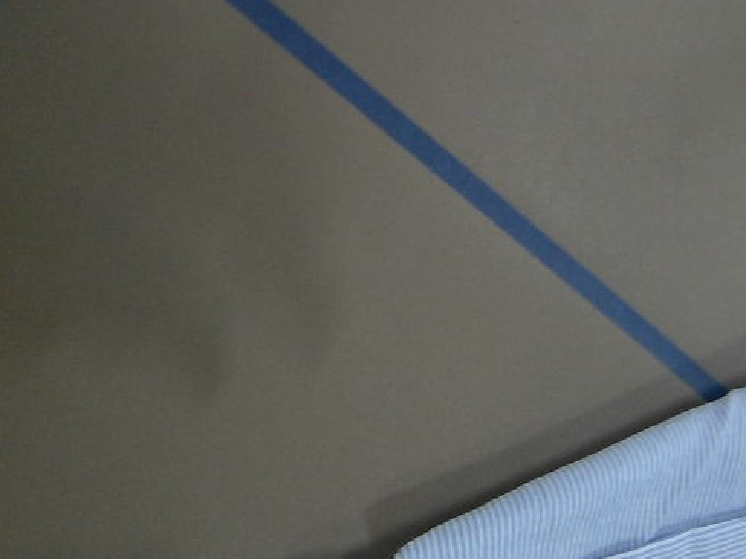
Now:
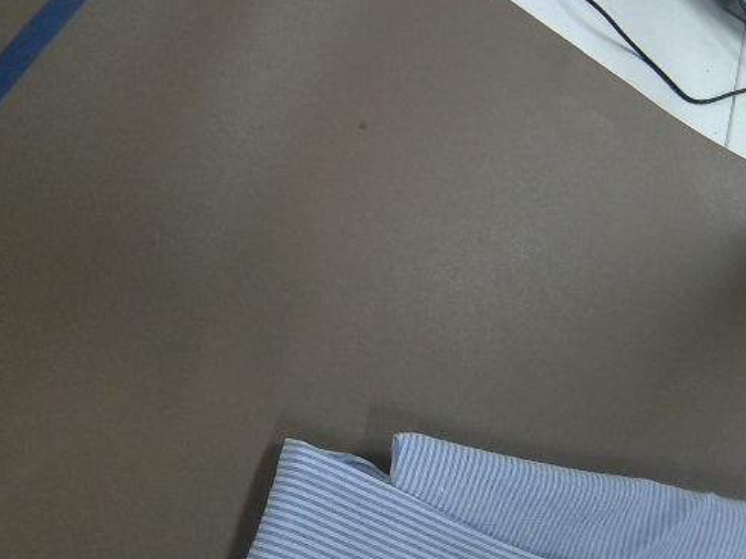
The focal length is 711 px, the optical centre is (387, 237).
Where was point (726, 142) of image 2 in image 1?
out of view
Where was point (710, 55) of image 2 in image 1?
out of view
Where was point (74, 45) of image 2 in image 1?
out of view
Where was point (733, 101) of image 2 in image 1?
out of view
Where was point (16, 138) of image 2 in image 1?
out of view
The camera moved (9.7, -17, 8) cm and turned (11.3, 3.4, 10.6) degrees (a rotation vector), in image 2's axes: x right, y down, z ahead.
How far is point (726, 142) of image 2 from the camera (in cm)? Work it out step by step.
Same point in image 1: out of view, so can't triangulate
Depth by eye ≈ 58.0 cm
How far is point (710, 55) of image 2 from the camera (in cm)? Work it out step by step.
Same point in image 1: out of view, so can't triangulate
Depth by eye ≈ 60.8 cm
